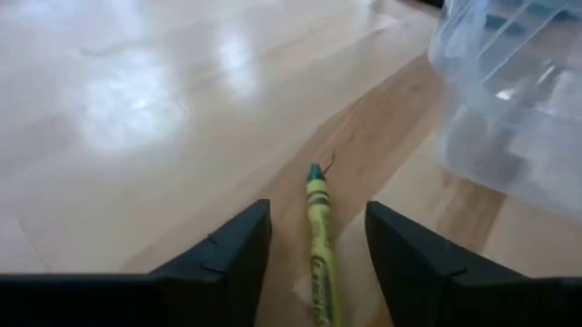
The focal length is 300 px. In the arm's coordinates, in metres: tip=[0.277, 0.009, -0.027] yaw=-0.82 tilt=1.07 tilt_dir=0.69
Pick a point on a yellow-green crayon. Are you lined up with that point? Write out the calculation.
Yellow-green crayon: at (316, 190)
Going straight down, the gripper lands at: (320, 217)
Error right in the image ≈ -0.002 m
Error up in the image ≈ 0.008 m
Image right, in the arm's axes = (cos(yaw), sin(yaw)) = (cos(-0.82), sin(-0.82)) = (0.682, -0.731)
Image up, in the arm's axes = (-sin(yaw), cos(yaw)) = (0.731, 0.682)
Move = error right × image right + error up × image up = -0.002 × (0.682, -0.731) + 0.008 × (0.731, 0.682) = (0.004, 0.007) m
New position = tip + move = (0.277, 0.009) + (0.004, 0.007) = (0.281, 0.016) m
Distance to move = √(0.004² + 0.007²) = 0.008 m
Lined up (within 0.02 m)? 0.008 < 0.02, so yes
